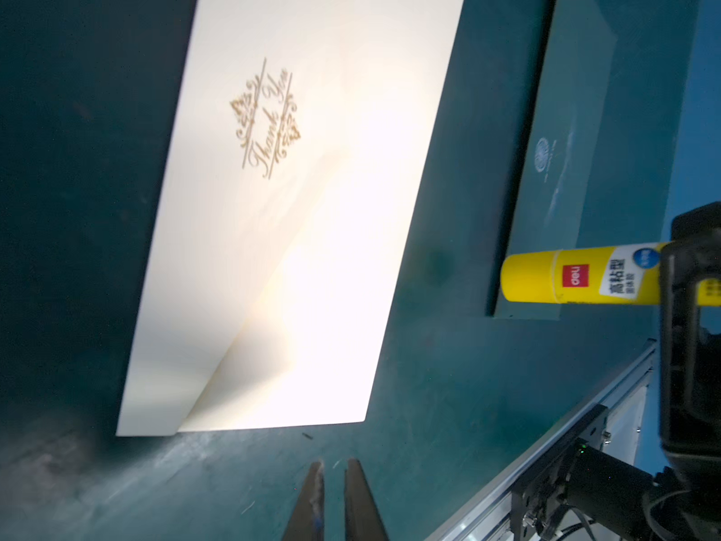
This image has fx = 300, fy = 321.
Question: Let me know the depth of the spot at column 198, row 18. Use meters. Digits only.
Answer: 0.095

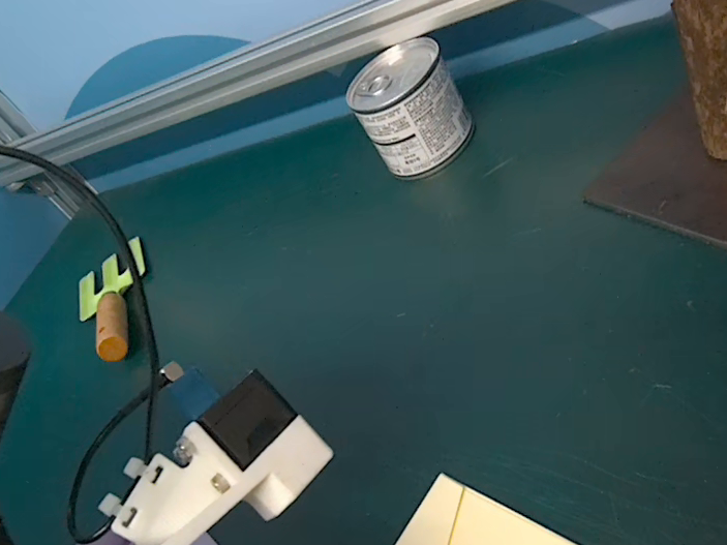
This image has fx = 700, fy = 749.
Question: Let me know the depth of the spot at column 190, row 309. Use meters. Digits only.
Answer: 0.587

